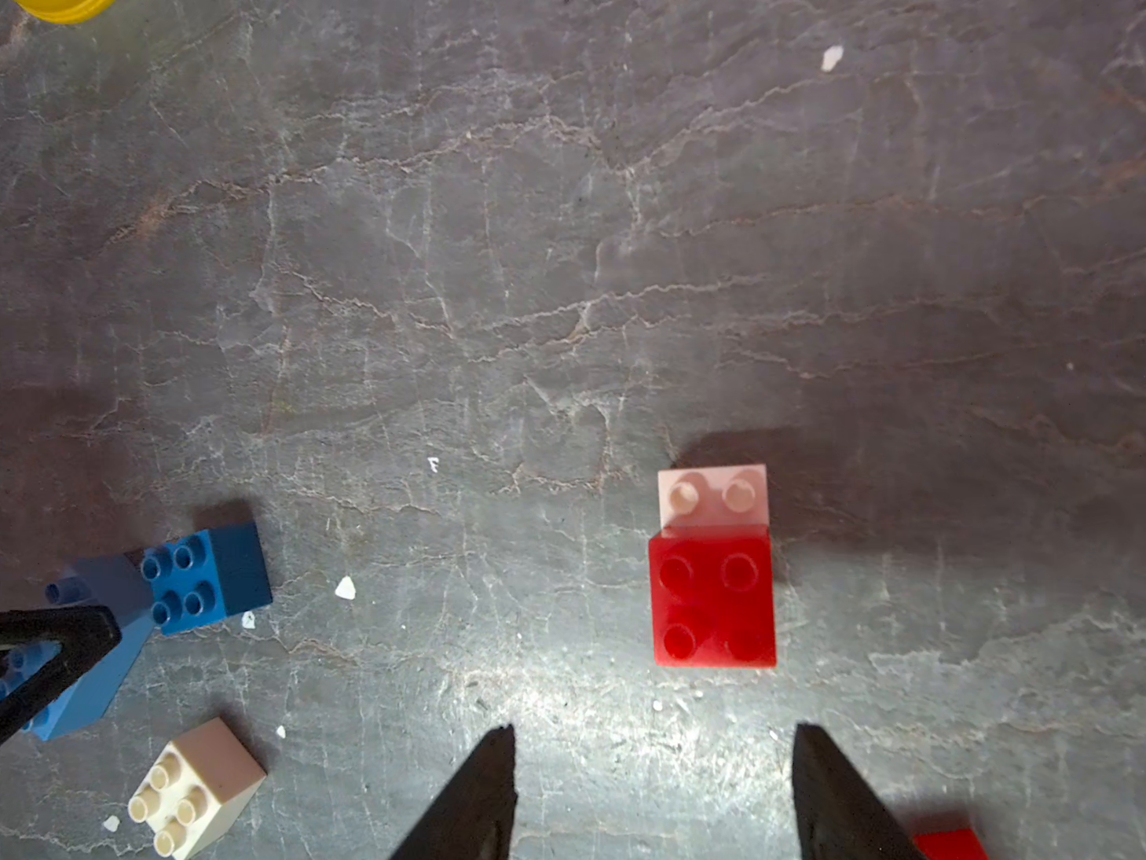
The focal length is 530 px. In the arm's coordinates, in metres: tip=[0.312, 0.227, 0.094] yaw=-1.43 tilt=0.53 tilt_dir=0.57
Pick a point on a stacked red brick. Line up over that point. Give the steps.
Stacked red brick: pixel (712, 599)
Going straight down, the gripper lands at: (688, 676)
Error right in the picture ≈ 0.007 m
Error up in the picture ≈ 0.019 m
Picture right, in the arm's axes = (cos(yaw), sin(yaw)) = (cos(-1.43), sin(-1.43)) = (0.140, -0.990)
Picture up, in the arm's axes = (-sin(yaw), cos(yaw)) = (0.990, 0.140)
Move = error right · picture right + error up · picture up = 0.007 · (0.140, -0.990) + 0.019 · (0.990, 0.140) = (0.020, -0.004) m
Target = tip + move = (0.312, 0.227) + (0.020, -0.004) = (0.332, 0.223) m
Distance to move = √(0.020² + (-0.004)²) = 0.02040 m
Lined up to begin with (within 0.02 m)? 0.02040 ≥ 0.02, so no
